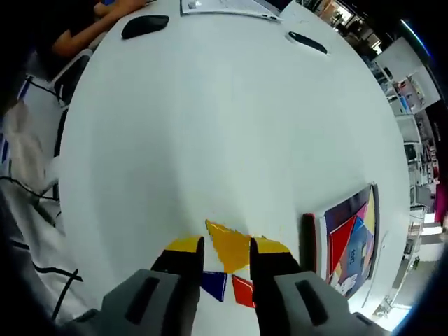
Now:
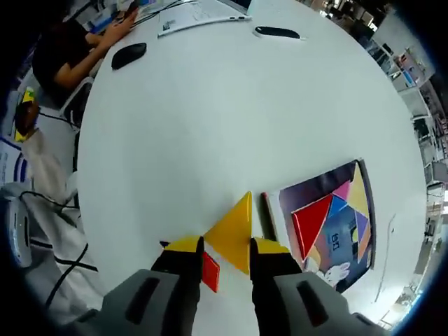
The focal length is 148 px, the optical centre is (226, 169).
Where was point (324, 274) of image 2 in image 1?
[340, 285]
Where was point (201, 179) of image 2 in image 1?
[244, 196]
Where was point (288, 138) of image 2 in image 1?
[326, 157]
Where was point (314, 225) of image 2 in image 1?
[342, 243]
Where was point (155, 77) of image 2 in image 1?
[180, 55]
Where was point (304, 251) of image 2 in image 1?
[332, 267]
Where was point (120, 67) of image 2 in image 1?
[131, 37]
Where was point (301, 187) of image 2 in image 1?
[338, 209]
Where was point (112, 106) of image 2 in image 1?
[115, 80]
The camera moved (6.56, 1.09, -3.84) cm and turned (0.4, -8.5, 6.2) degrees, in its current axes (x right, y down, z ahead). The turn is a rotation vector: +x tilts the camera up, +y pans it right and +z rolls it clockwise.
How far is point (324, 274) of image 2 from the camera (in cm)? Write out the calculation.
Match in image 1: (340, 285)
Lens distortion: too large to triangulate
Depth by eye ~ 11.9 cm
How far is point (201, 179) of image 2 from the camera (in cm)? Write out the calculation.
Match in image 1: (244, 196)
Lens distortion: small
Corrected for the turn = (244, 196) rotated by (-0.4, 8.5, -6.2) degrees = (270, 195)
Disparity in x = 270 - 201 = 69 px
Pixels from centre = 270 - 226 = 44 px
Depth = (focal length * move right - pixels from centre * move ahead) / disparity = (148 * 6.56 - 44 * (-3.84)) / 69 = (970.88 - (-168.96)) / 69 = 1139.84 / 69 = 16.5 cm
